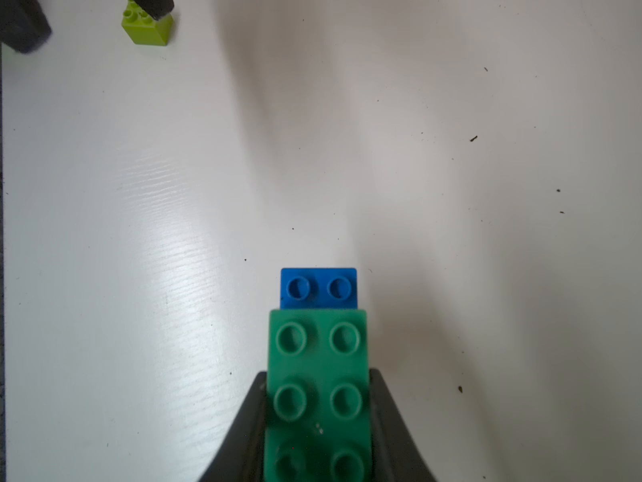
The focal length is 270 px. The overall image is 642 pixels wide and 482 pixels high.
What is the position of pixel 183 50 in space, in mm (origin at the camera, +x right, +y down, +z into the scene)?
(-130, -167, 246)

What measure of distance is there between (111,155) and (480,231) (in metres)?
0.313

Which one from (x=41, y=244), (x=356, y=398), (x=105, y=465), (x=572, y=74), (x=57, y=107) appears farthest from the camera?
(x=572, y=74)

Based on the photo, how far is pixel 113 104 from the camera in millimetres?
233

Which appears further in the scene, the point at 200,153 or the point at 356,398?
the point at 200,153

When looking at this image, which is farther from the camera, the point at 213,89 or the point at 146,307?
the point at 213,89

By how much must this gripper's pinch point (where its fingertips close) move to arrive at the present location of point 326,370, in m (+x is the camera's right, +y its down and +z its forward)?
(0.005, -0.014, -0.016)

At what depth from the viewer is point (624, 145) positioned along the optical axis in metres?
0.241

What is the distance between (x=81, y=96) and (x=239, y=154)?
0.157 metres

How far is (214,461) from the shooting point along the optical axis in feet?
0.198

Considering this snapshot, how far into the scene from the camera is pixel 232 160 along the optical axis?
8.90 inches

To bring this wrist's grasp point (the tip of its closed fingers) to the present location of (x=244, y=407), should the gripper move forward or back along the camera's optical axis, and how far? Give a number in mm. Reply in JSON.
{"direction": "back", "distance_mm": 19}

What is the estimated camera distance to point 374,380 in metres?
0.089

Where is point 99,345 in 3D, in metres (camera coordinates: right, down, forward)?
(-0.165, 0.072, 0.195)

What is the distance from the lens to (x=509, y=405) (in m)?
0.197

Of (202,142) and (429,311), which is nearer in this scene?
(429,311)

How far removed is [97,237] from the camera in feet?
0.689

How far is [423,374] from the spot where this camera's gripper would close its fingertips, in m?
0.134

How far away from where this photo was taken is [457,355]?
0.202 meters

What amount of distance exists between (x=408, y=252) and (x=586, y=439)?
0.166m

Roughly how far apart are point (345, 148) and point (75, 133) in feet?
0.779

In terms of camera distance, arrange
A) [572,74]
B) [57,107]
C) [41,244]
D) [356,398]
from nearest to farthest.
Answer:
[356,398] < [41,244] < [57,107] < [572,74]

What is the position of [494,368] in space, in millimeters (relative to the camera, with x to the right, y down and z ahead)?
(125, 85, 201)

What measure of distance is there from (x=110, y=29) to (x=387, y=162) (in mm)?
290

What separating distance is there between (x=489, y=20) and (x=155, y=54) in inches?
12.55

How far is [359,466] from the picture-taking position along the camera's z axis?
75 mm

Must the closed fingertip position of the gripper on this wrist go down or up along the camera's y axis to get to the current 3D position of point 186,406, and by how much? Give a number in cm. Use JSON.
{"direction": "down", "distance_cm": 6.0}
